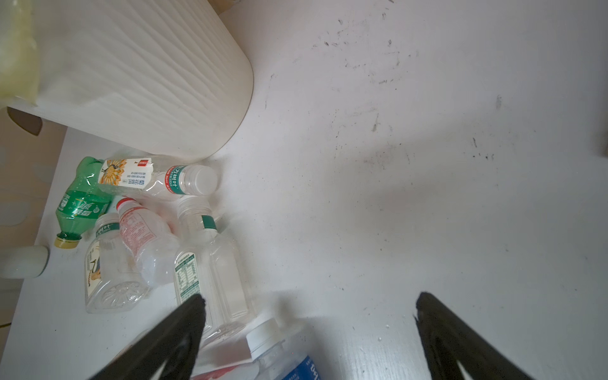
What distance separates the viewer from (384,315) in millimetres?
199

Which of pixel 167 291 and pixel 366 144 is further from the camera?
pixel 167 291

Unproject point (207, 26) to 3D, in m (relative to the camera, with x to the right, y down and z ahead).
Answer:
(-0.132, -0.187, 0.267)

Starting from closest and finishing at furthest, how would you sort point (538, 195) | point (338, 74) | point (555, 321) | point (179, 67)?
point (555, 321) < point (538, 195) < point (179, 67) < point (338, 74)

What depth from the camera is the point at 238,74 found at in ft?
1.049

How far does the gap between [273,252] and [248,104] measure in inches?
8.74

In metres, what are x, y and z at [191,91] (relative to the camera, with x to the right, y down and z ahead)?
(-0.148, -0.107, 0.261)

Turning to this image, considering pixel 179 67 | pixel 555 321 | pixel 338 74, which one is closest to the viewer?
pixel 555 321

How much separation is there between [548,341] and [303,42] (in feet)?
1.341

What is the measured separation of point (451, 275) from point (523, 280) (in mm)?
50

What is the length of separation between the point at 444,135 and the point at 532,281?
0.135 m

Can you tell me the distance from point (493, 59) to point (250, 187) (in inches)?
12.23

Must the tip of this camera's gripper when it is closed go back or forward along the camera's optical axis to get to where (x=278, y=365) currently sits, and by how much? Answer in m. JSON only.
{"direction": "forward", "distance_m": 0.086}

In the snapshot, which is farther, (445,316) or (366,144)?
(366,144)

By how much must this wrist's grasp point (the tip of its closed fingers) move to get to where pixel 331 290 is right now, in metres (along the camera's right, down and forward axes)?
(0.022, 0.053, 0.128)

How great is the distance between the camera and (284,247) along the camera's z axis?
0.255 metres

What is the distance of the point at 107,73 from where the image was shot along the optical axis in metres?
0.200

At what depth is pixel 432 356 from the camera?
8.3 centimetres

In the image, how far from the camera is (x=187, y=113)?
0.272 meters

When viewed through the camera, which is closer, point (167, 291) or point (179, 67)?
point (179, 67)

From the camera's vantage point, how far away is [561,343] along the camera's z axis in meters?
0.153

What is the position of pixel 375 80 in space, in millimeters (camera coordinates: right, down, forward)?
(79, -123, 267)

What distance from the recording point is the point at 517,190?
18.5 centimetres

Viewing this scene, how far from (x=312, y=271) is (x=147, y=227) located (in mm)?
231

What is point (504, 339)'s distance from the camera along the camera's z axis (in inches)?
6.48

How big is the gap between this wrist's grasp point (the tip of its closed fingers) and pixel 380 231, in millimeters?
144

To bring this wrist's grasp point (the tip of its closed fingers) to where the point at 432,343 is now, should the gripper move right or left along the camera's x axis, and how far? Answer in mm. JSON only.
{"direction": "right", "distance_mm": 48}
